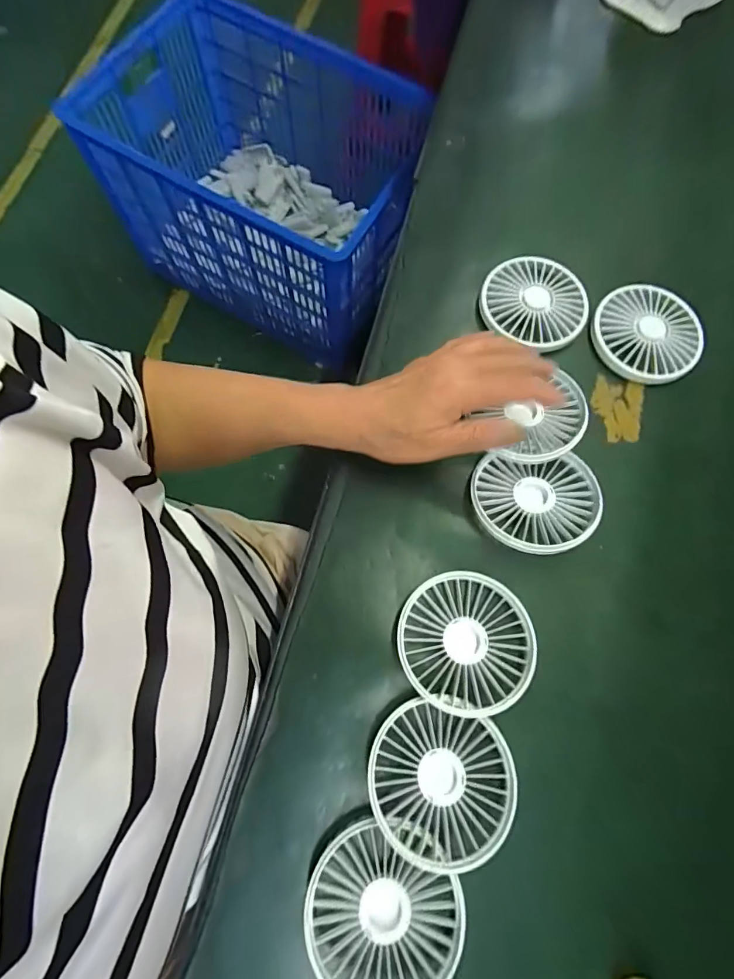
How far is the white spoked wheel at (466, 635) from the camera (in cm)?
29.9
